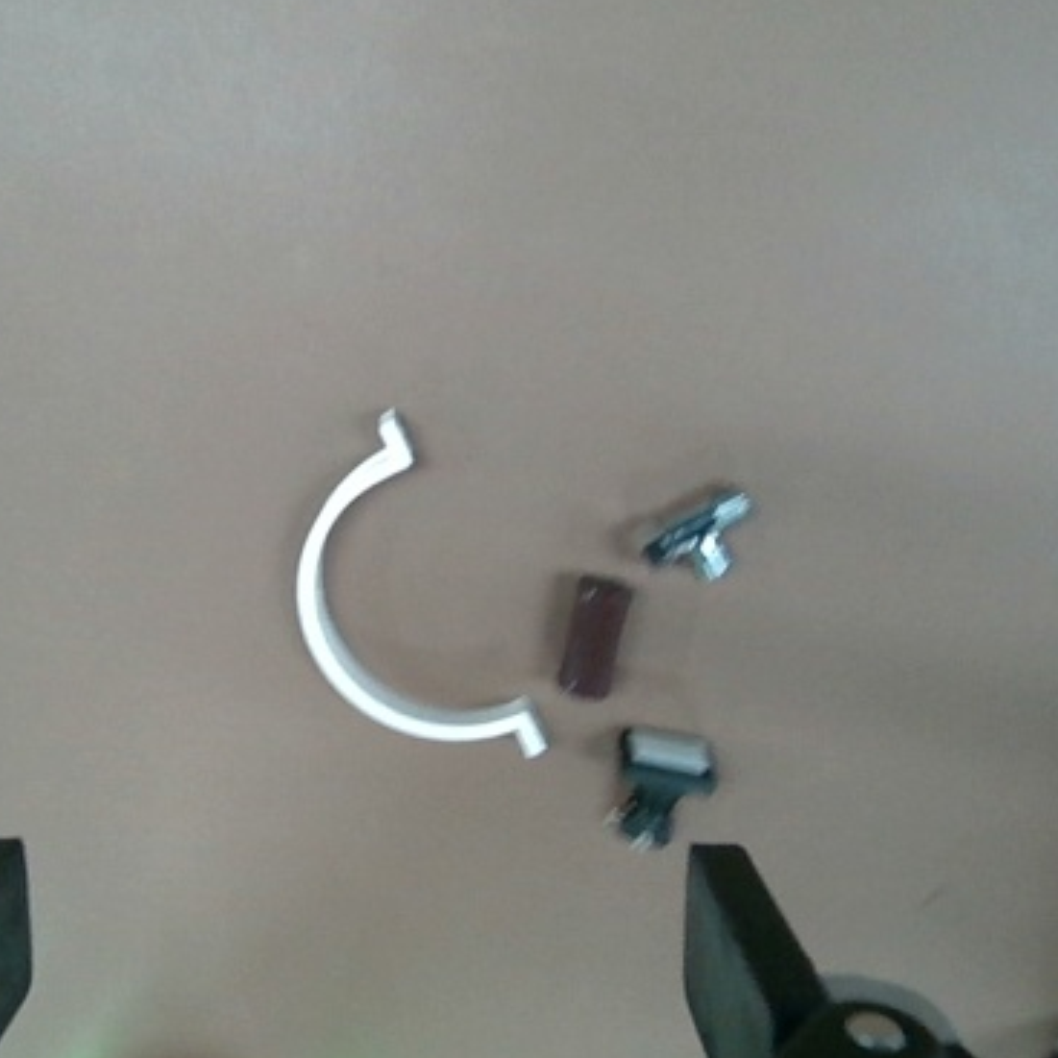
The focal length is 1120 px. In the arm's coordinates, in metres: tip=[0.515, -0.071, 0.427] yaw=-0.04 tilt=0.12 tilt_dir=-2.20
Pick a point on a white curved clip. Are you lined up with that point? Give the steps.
White curved clip: pixel (439, 725)
Where the gripper would land: (462, 449)
Offset right in the image: about -0.014 m
Offset up in the image: about -0.149 m
Image right, in the arm's axes = (cos(yaw), sin(yaw)) = (cos(-0.04), sin(-0.04)) = (0.999, -0.040)
Image up, in the arm's axes = (-sin(yaw), cos(yaw)) = (0.040, 0.999)
Move = offset right * image right + offset up * image up = -0.014 * (0.999, -0.040) + (-0.149) * (0.040, 0.999) = (-0.020, -0.148) m
Target = tip + move = (0.515, -0.071) + (-0.020, -0.148) = (0.495, -0.219) m
Length of the move = sqrt((-0.020)^2 + (-0.148)^2) = 0.149 m
Lined up (within 0.02 m)? 0.149 >= 0.02, so no
